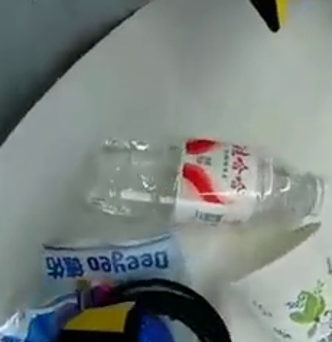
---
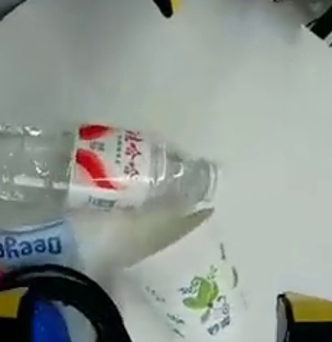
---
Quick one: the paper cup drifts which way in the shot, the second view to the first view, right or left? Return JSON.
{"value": "right"}
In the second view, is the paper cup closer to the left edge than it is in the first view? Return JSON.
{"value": "yes"}
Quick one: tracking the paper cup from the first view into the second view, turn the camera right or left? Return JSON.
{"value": "left"}
